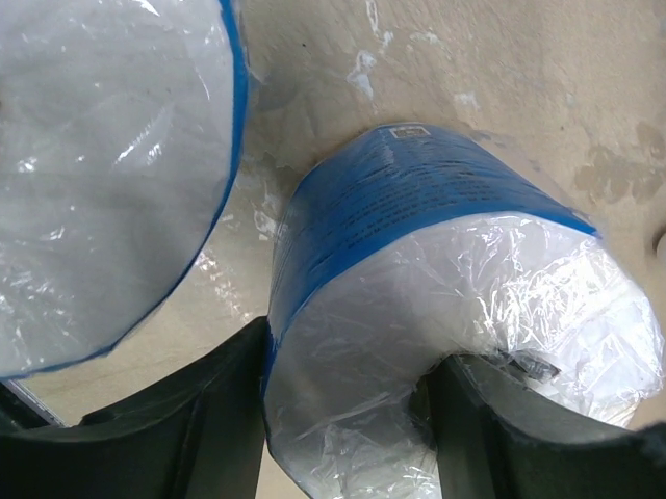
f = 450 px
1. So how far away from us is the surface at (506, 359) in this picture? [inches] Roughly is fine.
4
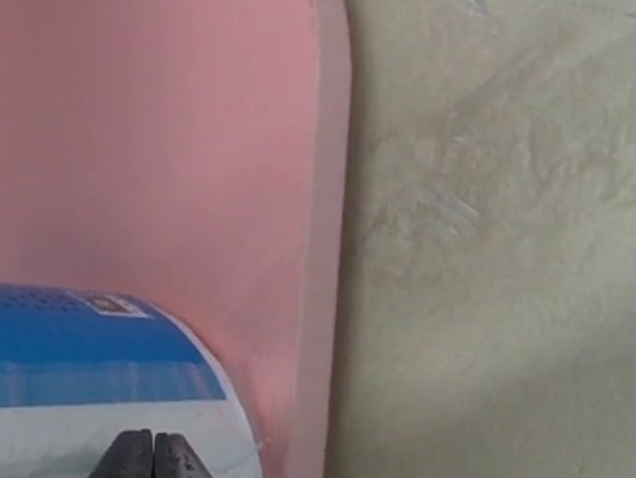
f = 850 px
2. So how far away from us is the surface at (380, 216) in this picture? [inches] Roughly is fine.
8
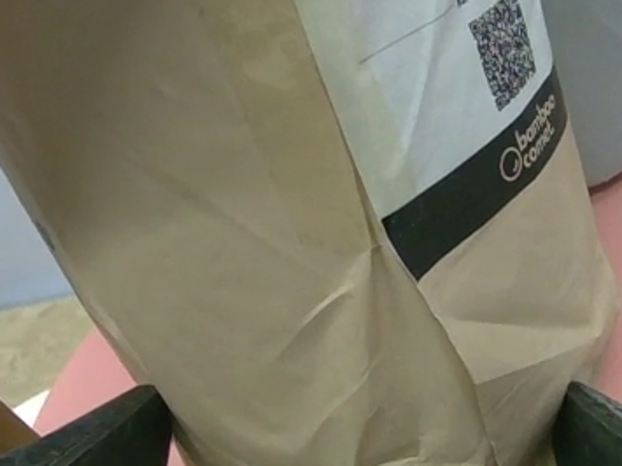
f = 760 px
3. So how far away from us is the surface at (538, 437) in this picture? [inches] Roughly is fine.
5
